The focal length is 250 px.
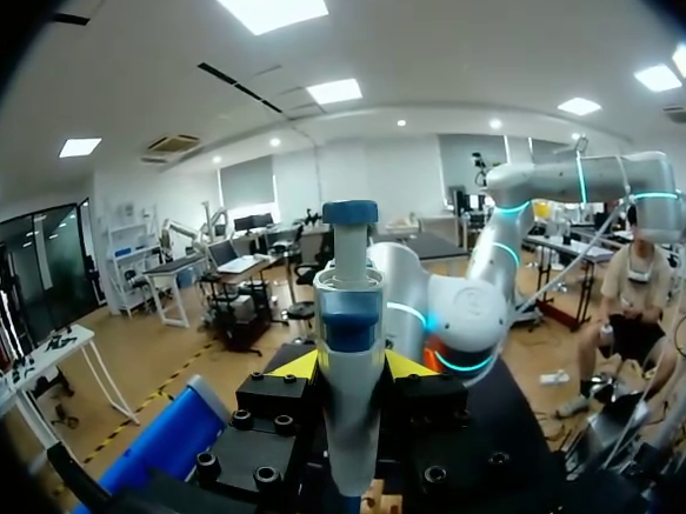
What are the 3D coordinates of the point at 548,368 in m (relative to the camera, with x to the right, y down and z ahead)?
(1.474, 0.807, 1.202)

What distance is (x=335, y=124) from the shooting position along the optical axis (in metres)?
3.807

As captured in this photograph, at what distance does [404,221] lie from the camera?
12.619 feet

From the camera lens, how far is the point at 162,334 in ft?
7.850

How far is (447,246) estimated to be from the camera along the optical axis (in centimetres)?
198.5

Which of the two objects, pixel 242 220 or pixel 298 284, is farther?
pixel 242 220

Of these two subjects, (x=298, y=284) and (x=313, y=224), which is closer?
(x=298, y=284)

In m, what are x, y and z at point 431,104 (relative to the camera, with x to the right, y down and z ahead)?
(1.299, -2.288, 3.055)

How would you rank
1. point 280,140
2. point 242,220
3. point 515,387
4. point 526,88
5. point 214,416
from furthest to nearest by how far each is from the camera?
1. point 242,220
2. point 280,140
3. point 526,88
4. point 515,387
5. point 214,416

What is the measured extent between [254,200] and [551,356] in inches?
238.20

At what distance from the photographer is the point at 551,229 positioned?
2.977m

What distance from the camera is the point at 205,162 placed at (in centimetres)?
453.7

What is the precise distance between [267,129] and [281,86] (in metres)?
1.383

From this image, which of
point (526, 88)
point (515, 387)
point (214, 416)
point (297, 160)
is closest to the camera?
point (214, 416)

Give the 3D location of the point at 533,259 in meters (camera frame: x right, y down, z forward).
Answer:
(3.447, 0.038, 3.575)

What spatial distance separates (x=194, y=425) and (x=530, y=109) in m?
4.825

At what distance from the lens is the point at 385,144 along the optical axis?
4.836m

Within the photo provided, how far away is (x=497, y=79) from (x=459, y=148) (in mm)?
2709

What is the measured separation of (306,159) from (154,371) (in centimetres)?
485.2

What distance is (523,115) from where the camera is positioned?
9.315 feet

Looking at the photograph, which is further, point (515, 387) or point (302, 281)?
point (302, 281)

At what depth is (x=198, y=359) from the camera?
6.345 feet

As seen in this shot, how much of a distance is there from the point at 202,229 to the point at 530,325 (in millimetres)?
3976
